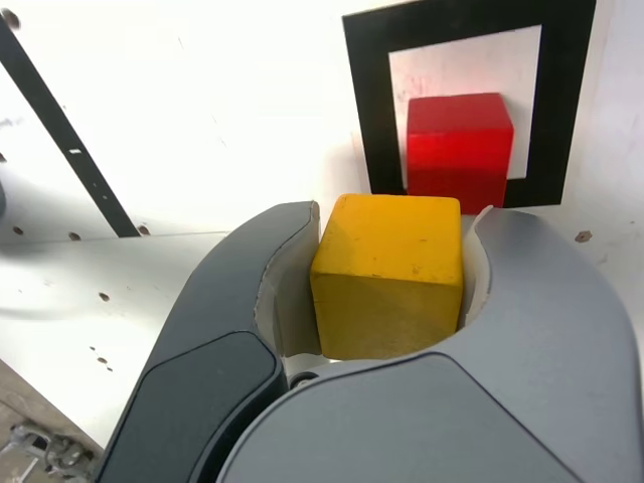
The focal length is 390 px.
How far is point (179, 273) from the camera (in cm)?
29.9
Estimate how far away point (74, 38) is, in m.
0.20
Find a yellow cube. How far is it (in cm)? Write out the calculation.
Position in the image: (387, 264)
Opposite edges: (311, 276), (462, 276)
Apparent size = 462 - 311 = 151 px
True size ~ 3.8 cm
Depth = focal length * true size / apparent size = 390 * 3.8 / 151 = 9.8 cm
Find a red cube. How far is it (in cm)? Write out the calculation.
Position in the image: (459, 135)
Opposite edges: (407, 153), (509, 153)
Apparent size = 509 - 407 = 102 px
True size ~ 3.9 cm
Depth = focal length * true size / apparent size = 390 * 3.9 / 102 = 14.9 cm
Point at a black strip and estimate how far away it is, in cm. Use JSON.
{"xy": [117, 221], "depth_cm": 27.7}
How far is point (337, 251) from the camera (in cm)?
10.8
